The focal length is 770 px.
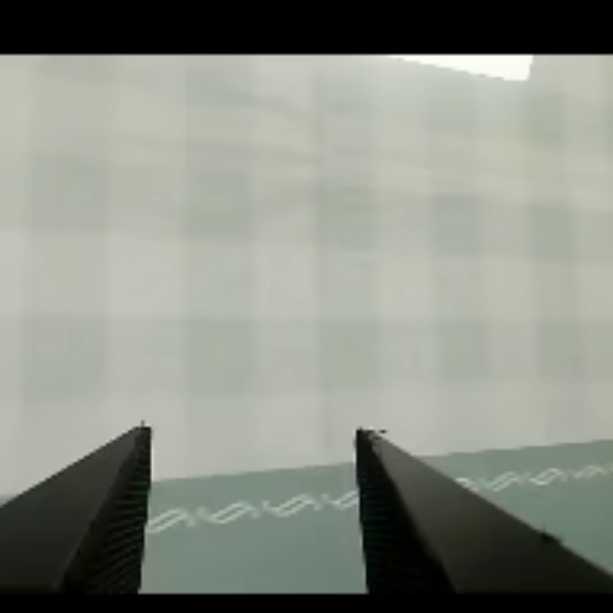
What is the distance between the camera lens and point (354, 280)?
1.398 feet

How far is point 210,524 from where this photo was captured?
36.2 cm

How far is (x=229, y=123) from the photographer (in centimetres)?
41.0

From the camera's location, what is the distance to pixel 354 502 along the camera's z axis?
400mm

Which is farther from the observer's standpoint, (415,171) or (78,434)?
(415,171)

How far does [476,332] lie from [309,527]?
0.511ft

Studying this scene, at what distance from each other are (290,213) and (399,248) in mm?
70

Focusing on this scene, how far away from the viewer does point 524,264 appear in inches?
19.09

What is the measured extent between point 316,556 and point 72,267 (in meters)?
0.186

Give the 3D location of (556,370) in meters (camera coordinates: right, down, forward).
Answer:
(0.153, 0.040, 0.481)

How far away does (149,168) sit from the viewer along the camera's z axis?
15.10 inches

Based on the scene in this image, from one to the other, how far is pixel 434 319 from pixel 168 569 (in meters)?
0.203

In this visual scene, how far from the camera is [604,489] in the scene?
480 mm

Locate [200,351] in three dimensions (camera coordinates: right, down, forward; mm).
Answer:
(-52, 22, 378)

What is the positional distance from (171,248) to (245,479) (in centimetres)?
12.0

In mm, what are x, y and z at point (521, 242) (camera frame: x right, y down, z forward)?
(133, -40, 487)

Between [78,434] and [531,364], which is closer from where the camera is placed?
[78,434]

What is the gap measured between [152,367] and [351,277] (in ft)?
0.407

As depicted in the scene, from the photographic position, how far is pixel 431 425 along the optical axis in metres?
0.432

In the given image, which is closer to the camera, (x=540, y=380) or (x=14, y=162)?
(x=14, y=162)

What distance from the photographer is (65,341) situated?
34.8 cm
